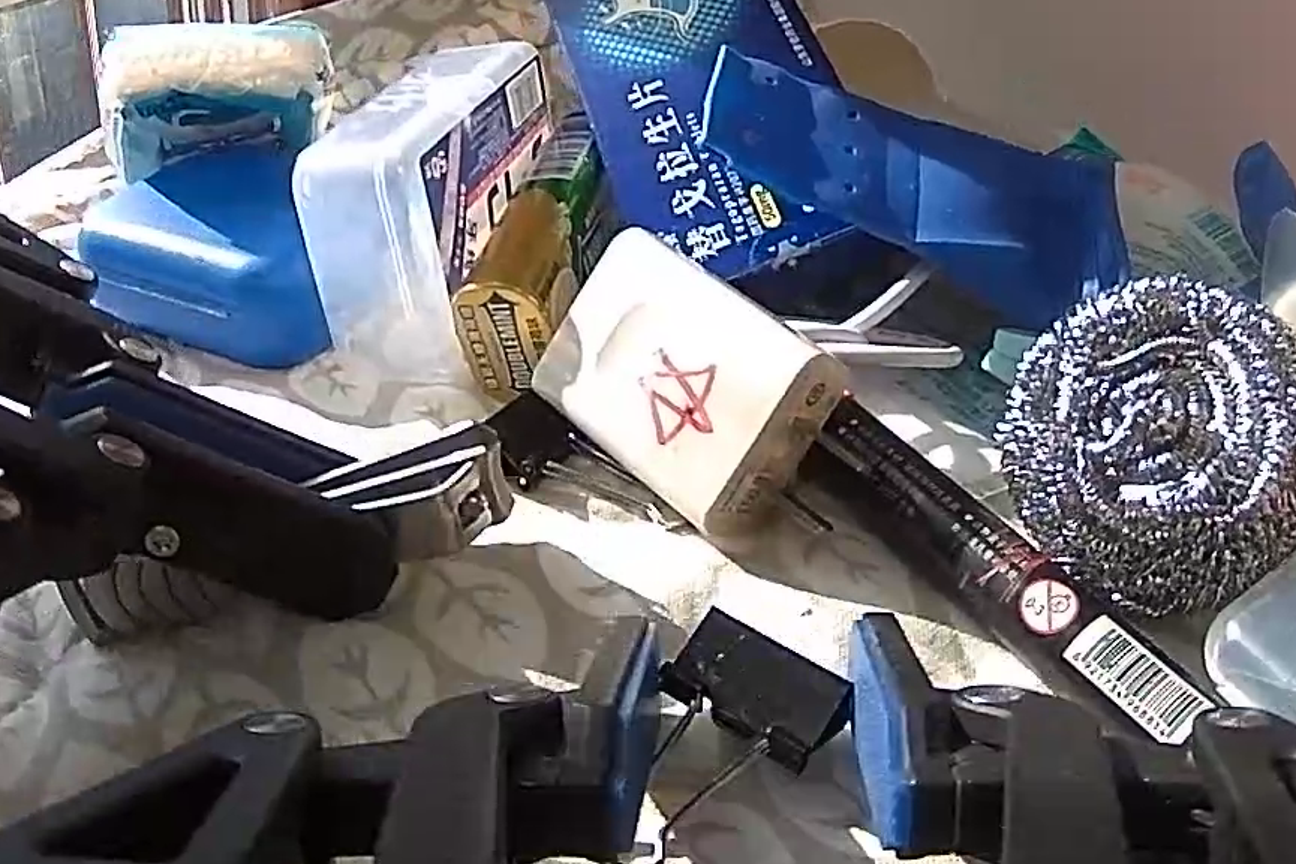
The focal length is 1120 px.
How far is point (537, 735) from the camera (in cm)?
9.2
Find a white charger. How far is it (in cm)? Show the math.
Pixel: (665, 361)
Edge pixels: (627, 468), (744, 298)
Size in pixels = √((744 − 627)² + (468 − 298)²) = 206 px
Physical size ≈ 3.7 cm
Distance = focal length × physical size / size in pixels = 1120 × 3.7 / 206 = 20.1 cm
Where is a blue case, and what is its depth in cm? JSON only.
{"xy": [200, 253], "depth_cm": 24.4}
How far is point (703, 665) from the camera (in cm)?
15.2
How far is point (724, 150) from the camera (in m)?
0.246
